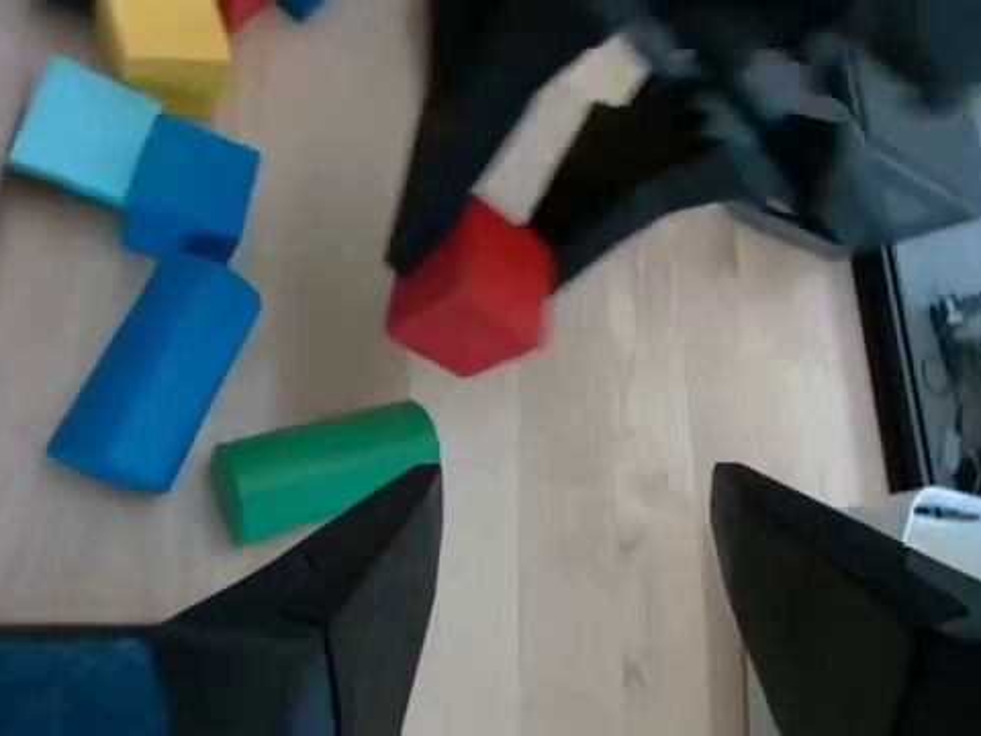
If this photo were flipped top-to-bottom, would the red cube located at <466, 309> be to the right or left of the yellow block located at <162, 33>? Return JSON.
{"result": "right"}
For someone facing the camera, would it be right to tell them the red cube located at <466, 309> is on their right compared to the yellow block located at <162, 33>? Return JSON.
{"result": "no"}
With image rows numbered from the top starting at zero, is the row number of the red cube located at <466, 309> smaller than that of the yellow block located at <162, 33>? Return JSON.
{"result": "no"}
